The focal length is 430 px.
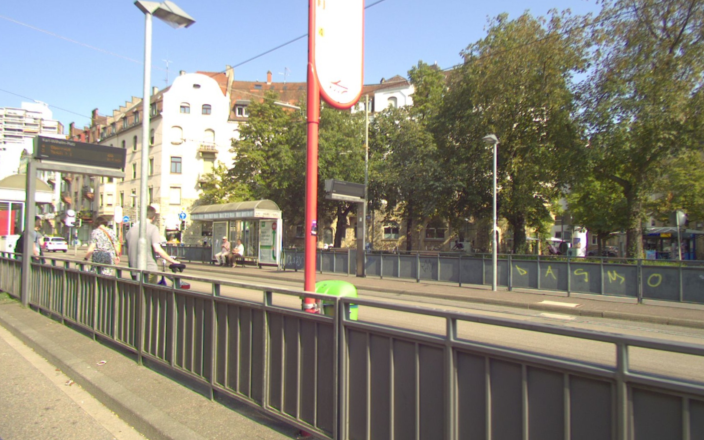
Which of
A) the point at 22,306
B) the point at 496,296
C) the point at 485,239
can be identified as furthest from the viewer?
the point at 485,239

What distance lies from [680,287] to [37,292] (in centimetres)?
1244

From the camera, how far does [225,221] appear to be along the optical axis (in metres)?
20.8

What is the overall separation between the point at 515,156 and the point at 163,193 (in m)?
41.5

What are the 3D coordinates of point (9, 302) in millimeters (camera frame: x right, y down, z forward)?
(-6832, 1594, 8279)

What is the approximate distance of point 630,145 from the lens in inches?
613

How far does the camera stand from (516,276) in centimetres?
1161

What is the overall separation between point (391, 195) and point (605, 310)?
74.1 ft

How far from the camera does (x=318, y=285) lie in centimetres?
1366

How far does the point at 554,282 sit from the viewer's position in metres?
11.0

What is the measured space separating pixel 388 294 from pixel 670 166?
14.6 meters

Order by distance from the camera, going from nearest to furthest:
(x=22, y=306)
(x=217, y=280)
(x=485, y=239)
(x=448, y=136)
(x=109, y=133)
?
1. (x=22, y=306)
2. (x=217, y=280)
3. (x=448, y=136)
4. (x=485, y=239)
5. (x=109, y=133)

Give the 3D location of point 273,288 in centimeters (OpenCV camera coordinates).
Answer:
(-238, 201, 1291)

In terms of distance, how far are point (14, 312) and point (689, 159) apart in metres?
21.9

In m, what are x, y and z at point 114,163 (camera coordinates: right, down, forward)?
(-5.07, -1.18, 8.99)

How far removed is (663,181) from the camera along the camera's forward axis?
54.2 feet

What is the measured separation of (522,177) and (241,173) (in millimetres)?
21461

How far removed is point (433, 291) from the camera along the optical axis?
11454 mm

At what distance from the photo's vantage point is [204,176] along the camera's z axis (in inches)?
1964

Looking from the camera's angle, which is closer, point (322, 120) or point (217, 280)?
point (322, 120)

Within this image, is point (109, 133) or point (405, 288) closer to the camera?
point (405, 288)

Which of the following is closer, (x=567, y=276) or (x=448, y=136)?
(x=567, y=276)

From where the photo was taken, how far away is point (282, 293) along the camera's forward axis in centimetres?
1182
